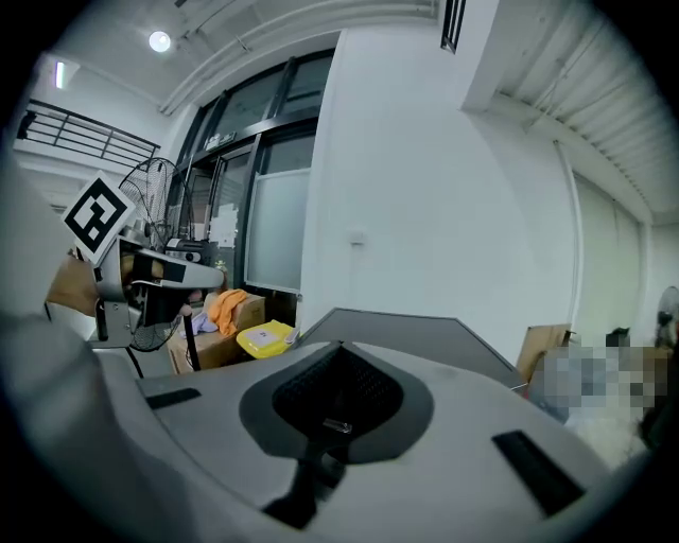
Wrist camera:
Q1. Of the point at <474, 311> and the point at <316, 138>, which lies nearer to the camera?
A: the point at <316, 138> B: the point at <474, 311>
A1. B

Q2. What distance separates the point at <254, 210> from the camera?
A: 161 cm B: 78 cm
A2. A

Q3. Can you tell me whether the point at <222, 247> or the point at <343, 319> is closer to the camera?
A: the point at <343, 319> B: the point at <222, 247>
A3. A

